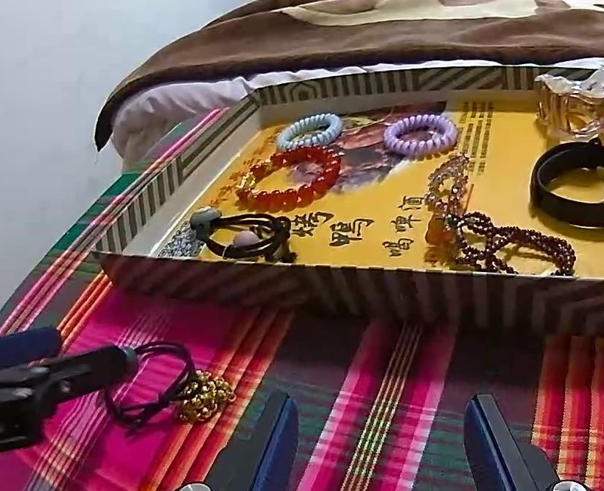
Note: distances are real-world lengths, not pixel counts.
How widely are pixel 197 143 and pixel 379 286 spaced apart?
22.5cm

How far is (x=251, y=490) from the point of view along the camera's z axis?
79 millimetres

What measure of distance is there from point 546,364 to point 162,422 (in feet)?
0.540

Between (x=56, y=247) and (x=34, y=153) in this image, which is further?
(x=34, y=153)

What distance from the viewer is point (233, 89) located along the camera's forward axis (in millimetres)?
698

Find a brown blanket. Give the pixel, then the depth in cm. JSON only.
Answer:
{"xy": [528, 12], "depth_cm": 72.2}

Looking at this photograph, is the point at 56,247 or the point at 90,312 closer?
the point at 90,312

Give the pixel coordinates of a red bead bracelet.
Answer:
(297, 178)

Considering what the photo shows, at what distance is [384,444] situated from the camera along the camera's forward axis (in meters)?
0.148

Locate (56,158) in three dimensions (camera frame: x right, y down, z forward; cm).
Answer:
(-80.6, -29.6, 130.4)

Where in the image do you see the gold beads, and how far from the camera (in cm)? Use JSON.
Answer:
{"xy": [205, 397], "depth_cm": 18.2}

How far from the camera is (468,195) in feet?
0.780

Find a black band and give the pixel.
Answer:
(584, 186)

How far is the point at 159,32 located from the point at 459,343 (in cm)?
181.4

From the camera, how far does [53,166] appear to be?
4.255 ft

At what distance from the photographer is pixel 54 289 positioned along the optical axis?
31.3 cm

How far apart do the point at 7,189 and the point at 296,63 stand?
3.288 feet

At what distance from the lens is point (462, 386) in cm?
15.6

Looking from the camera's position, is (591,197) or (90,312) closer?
(591,197)

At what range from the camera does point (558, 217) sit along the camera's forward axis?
0.655ft

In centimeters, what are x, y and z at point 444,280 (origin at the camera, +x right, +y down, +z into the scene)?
(5.1, 1.2, 15.8)
